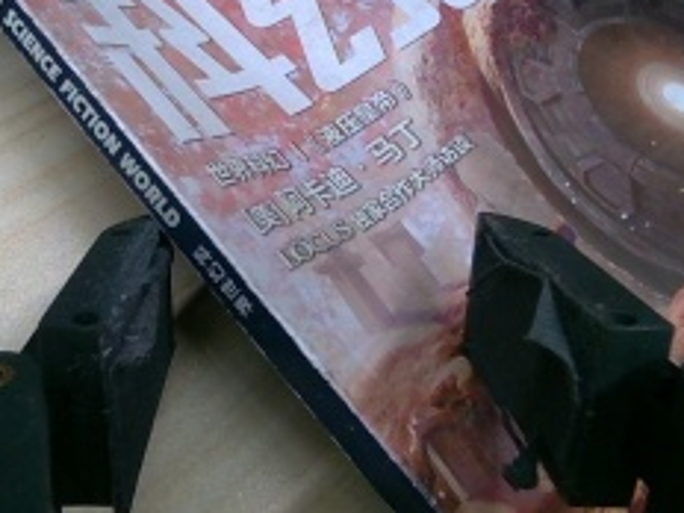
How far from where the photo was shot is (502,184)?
12.9 cm

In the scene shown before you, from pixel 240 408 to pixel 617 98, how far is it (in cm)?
11.5

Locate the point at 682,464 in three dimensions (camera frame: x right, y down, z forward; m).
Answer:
(0.034, 0.021, 0.070)

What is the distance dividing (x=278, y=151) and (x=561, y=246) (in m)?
0.048

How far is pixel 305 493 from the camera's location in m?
0.101

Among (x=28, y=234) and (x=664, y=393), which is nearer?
(x=664, y=393)

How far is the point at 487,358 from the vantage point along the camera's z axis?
95 mm

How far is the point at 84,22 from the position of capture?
9.5 centimetres

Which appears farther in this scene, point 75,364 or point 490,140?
point 490,140

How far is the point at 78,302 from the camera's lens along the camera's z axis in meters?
0.072

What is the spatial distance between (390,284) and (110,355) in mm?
48

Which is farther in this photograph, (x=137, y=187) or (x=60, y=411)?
(x=137, y=187)

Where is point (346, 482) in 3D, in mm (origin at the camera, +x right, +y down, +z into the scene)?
(0, 35, 101)

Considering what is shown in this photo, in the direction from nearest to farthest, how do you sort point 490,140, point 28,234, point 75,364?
point 75,364
point 28,234
point 490,140

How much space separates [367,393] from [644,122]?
0.343 ft

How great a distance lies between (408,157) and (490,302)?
0.041m

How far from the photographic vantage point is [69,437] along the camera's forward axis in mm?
67

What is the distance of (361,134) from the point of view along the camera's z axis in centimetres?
12.6

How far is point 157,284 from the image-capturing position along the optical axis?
0.084m

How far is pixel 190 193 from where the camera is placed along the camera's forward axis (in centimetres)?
8.9

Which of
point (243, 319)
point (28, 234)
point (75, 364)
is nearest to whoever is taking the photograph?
point (75, 364)

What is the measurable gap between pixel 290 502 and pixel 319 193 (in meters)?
0.050

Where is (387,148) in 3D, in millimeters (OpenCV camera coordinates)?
(9, -21, 125)
